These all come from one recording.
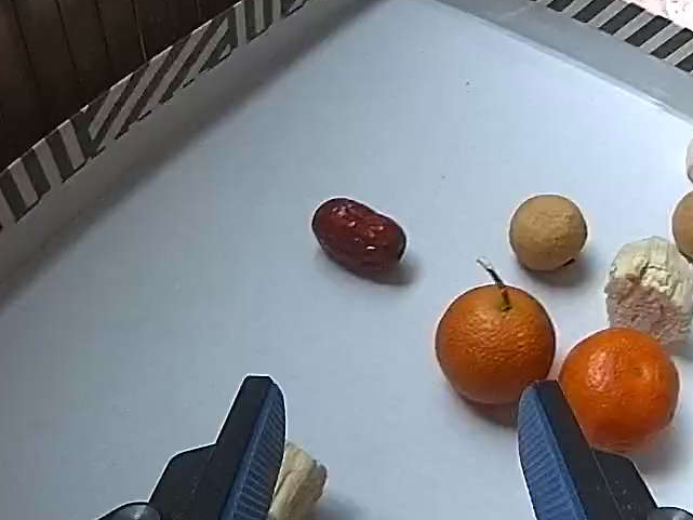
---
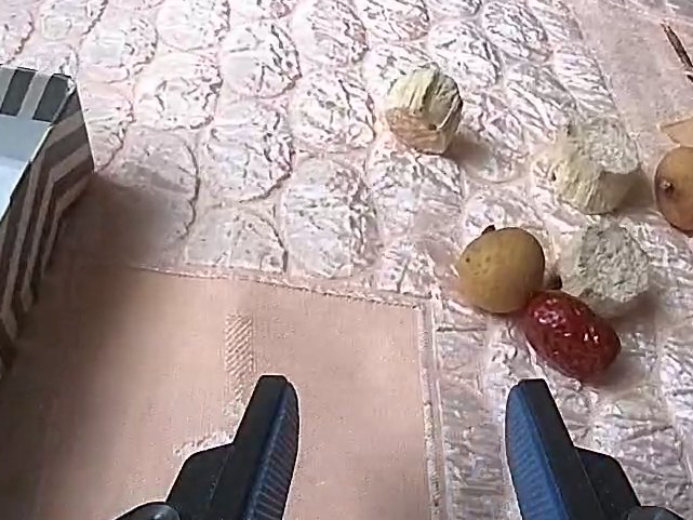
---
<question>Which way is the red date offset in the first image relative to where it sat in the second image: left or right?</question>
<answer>Left</answer>
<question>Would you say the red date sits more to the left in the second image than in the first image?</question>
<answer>No</answer>
